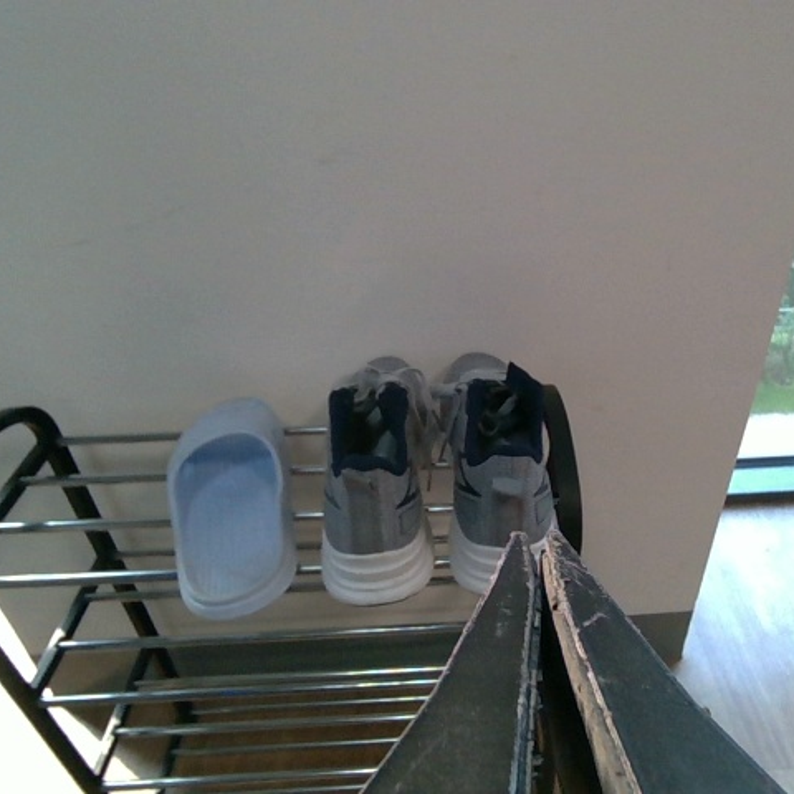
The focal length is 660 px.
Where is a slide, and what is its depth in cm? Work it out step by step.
Location: (232, 521)
Edge pixels: (168, 514), (292, 504)
Size in pixels = √((292 − 168)² + (514 − 504)²) = 124 px
Actual size ≈ 9.2 cm
Depth = focal length × actual size / size in pixels = 660 × 9.2 / 124 = 49.0 cm
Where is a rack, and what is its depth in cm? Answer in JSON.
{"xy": [55, 498], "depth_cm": 63.5}
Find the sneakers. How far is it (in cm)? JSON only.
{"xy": [373, 498], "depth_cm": 42.7}
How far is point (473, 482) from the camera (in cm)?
44.0
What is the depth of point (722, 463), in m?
0.725
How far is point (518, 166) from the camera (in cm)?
51.8
